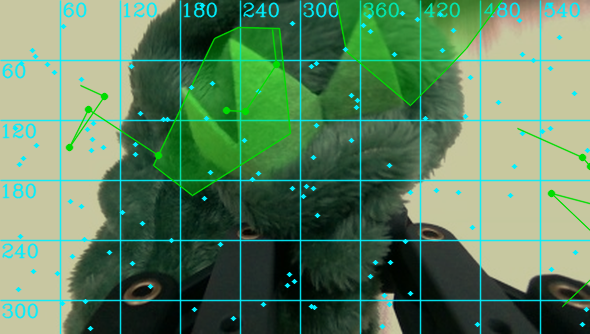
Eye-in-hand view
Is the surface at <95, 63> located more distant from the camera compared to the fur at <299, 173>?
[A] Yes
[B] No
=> A
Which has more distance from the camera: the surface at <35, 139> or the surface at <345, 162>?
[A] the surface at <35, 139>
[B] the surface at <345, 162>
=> A
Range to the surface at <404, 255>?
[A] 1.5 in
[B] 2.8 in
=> B
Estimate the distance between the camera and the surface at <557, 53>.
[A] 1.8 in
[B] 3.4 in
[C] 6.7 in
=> C
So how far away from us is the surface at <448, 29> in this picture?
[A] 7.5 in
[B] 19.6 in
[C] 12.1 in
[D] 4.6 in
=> A
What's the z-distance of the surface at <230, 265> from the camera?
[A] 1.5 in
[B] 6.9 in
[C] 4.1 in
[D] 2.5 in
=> D
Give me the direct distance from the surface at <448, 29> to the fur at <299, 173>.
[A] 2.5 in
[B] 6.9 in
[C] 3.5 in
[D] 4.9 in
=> B
